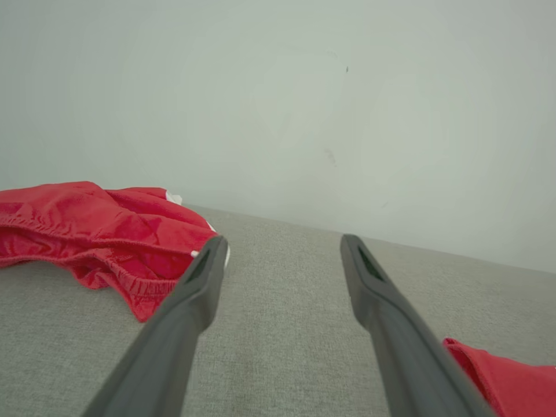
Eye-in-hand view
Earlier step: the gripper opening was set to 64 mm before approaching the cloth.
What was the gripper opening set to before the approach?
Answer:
The gripper opening was set to 64 mm.
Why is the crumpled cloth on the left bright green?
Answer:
It isn't green; it's red.
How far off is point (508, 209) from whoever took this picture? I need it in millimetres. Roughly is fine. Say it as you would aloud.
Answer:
Six hundred seventy-two millimetres
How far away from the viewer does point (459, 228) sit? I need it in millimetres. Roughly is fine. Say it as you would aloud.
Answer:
Six hundred eighty-nine millimetres
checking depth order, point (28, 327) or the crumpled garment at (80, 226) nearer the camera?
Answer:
Point (28, 327)
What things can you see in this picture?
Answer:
Red fabric, gripper fingers, grey surface, pale wall
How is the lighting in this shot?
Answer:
The lighting is soft and fairly even, without harsh shadows.
